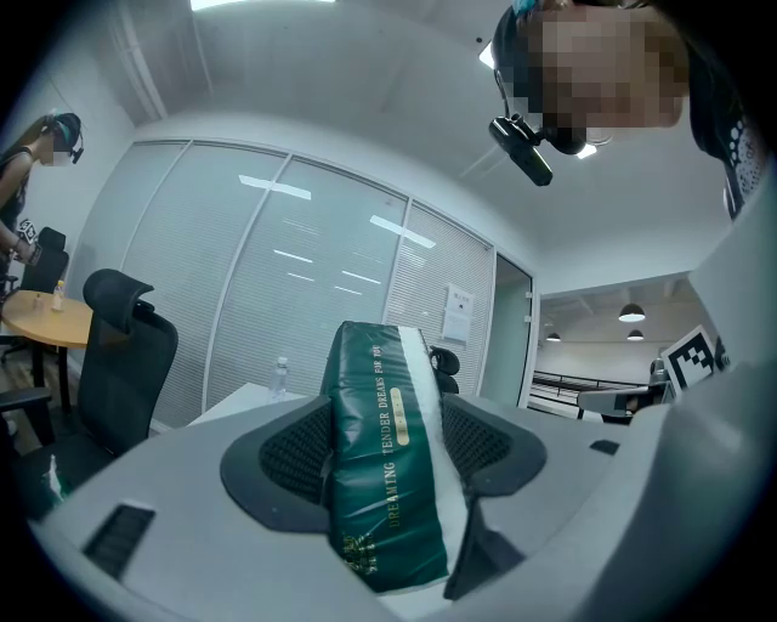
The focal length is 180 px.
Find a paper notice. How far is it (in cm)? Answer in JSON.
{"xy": [458, 318], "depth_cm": 155.9}
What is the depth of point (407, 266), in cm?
142.7
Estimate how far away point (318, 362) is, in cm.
114.4
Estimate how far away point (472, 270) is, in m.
1.684
